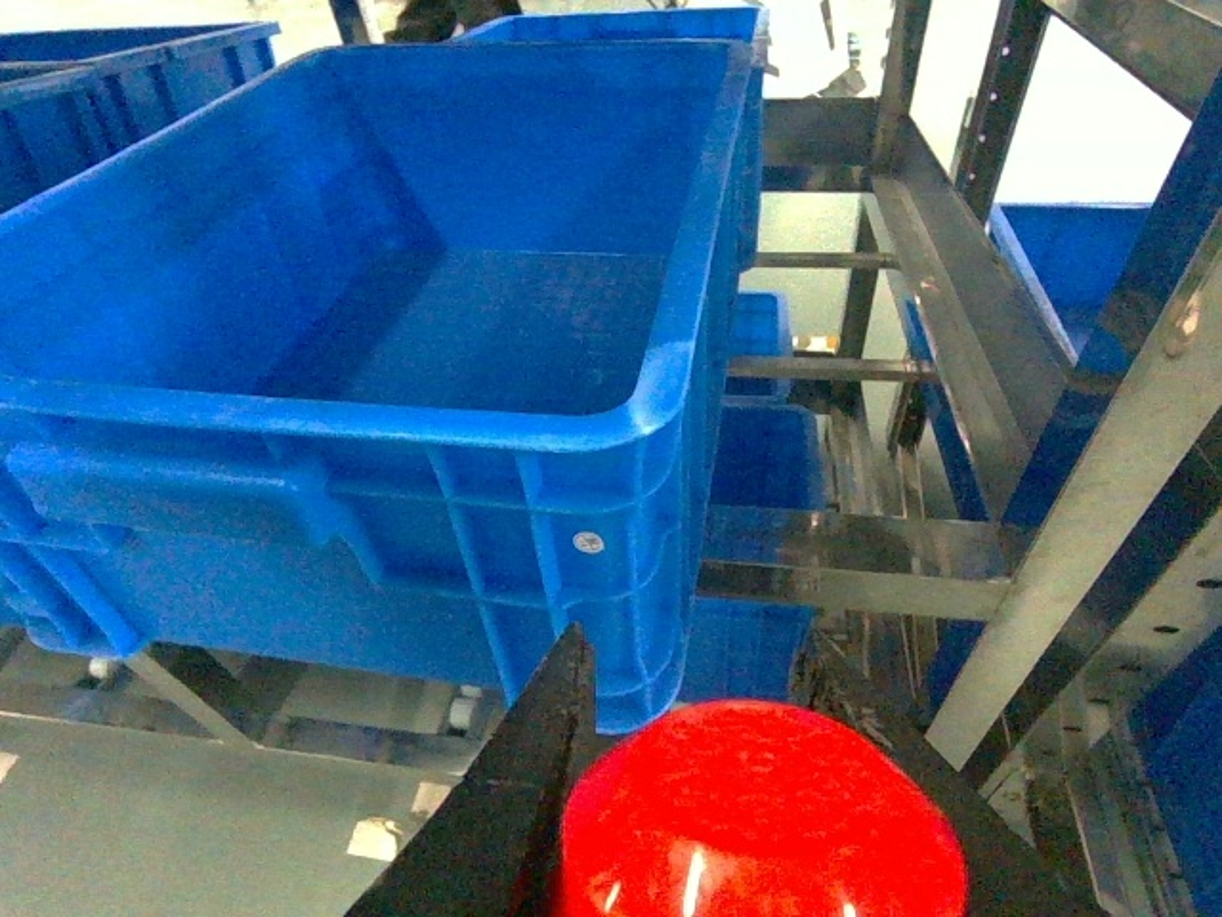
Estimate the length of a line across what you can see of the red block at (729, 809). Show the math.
Physical size ≈ 3.2 cm
Endpoints: (566, 809), (938, 809)
Apparent size = 938 - 566 = 372 px
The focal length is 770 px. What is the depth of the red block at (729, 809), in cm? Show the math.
Distance = focal length × physical size / apparent size = 770 × 3.2 / 372 = 6.6 cm
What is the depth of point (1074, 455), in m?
0.323
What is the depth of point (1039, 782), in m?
0.649
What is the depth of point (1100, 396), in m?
0.300
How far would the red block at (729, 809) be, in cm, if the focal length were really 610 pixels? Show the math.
Distance = focal length × physical size / apparent size = 610 × 3.2 / 372 = 5.2 cm
